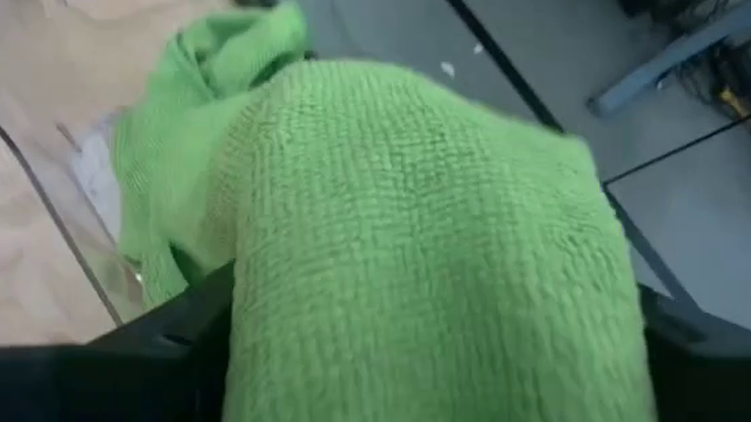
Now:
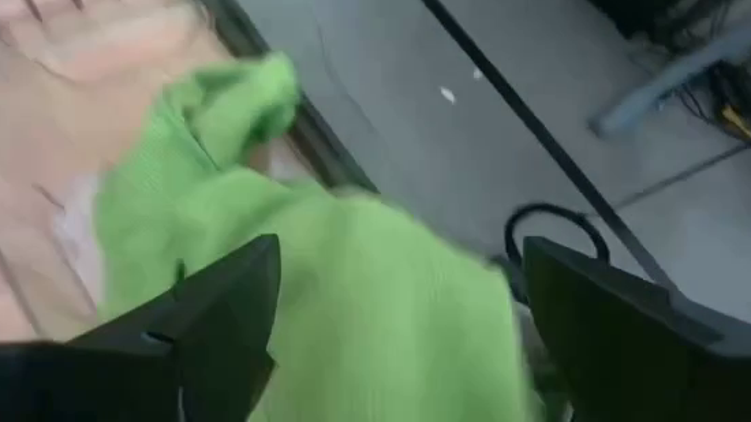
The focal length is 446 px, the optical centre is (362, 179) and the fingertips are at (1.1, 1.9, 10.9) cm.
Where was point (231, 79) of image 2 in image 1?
[241, 26]
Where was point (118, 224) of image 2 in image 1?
[137, 157]
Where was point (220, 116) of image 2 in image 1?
[230, 58]
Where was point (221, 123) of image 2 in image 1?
[232, 65]
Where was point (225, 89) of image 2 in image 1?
[235, 35]
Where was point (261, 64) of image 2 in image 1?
[271, 12]
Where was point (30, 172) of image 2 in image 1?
[50, 112]
